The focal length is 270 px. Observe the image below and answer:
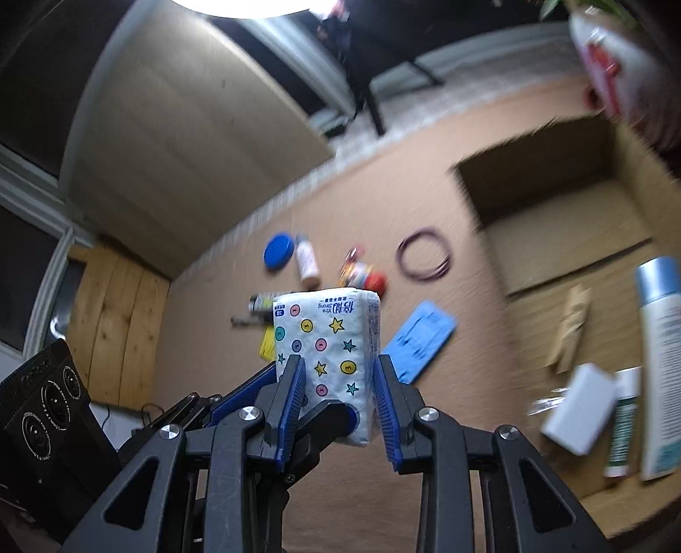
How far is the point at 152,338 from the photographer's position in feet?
1.87

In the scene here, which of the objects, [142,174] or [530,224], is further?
[142,174]

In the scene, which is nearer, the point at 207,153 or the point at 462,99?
the point at 462,99

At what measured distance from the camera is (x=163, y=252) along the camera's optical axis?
1.838 ft

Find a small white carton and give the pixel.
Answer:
(577,410)

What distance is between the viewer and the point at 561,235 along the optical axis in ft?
0.51

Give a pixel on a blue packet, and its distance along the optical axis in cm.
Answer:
(424, 339), 19.8 cm

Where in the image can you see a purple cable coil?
(424, 252)

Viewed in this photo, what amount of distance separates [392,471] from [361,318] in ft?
0.48

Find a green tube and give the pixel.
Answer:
(621,426)

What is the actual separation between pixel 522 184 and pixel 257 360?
0.34 m

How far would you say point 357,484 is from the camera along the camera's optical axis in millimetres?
178

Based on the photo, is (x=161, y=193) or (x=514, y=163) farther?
(x=161, y=193)

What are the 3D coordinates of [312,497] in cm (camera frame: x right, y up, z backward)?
(-2.7, -21.0, -19.3)

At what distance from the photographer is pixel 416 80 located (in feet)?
1.20

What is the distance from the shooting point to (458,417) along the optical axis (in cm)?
16.2

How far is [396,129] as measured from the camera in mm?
336

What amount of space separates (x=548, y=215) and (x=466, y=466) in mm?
206

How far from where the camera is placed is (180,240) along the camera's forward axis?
0.53 metres

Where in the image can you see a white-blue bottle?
(662, 361)

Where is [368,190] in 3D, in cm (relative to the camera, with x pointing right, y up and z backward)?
(3.3, 10.3, -31.1)

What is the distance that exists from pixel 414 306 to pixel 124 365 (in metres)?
0.68

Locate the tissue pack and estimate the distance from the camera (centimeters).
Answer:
[333, 335], 12.1 centimeters
